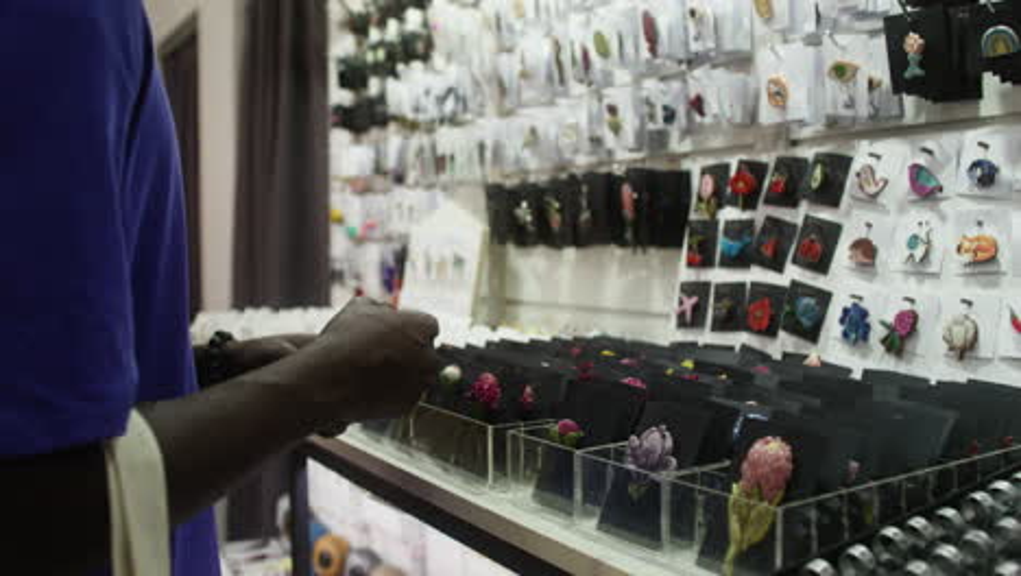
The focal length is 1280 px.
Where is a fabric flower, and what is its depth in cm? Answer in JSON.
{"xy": [766, 470], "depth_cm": 84.7}
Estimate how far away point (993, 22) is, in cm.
116.9
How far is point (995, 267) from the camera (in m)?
1.239
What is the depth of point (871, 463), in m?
0.873
